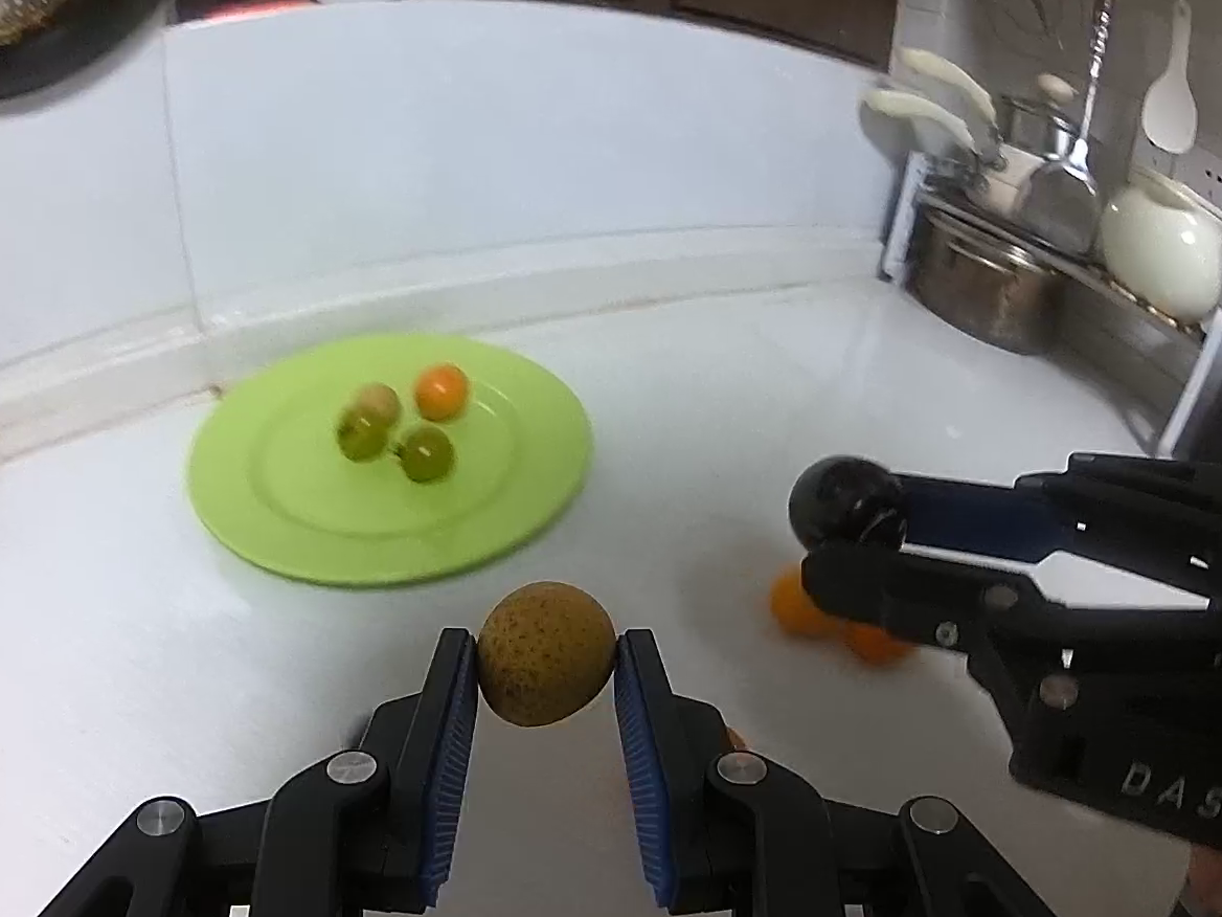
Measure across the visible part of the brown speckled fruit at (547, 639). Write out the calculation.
Physical size ≈ 2.8 cm
Endpoints: (547, 581), (547, 725)
Apparent size = 725 - 581 = 144 px
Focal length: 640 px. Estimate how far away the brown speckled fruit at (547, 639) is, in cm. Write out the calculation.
Depth = focal length * physical size / apparent size = 640 * 2.8 / 144 = 12.4 cm
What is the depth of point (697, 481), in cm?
35.0
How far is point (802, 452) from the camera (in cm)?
37.8
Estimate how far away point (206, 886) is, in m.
0.061
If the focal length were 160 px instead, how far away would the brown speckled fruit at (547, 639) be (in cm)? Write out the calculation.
Depth = focal length * physical size / apparent size = 160 * 2.8 / 144 = 3.1 cm
